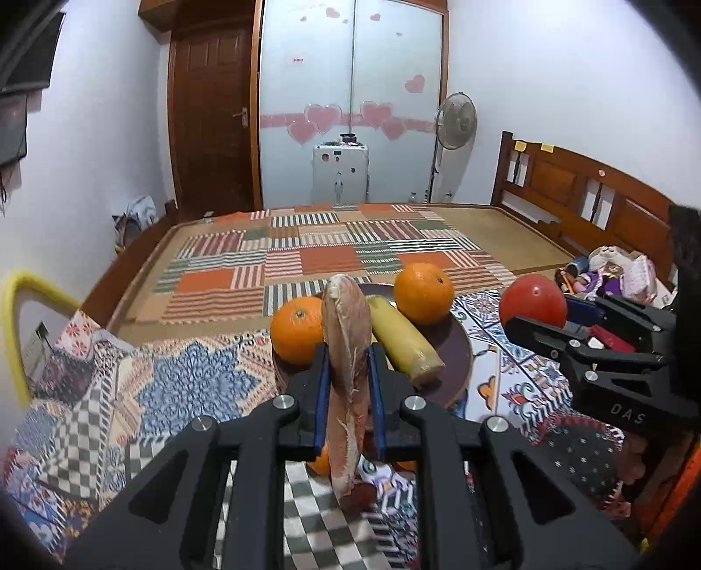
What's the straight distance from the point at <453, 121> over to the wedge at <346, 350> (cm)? 184.8 centimeters
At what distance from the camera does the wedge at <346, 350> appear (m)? 0.101 meters
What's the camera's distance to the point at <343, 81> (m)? 1.603 meters
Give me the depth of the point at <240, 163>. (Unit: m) 2.224 meters
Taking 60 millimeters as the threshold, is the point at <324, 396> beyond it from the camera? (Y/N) Y
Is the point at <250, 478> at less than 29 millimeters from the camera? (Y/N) N
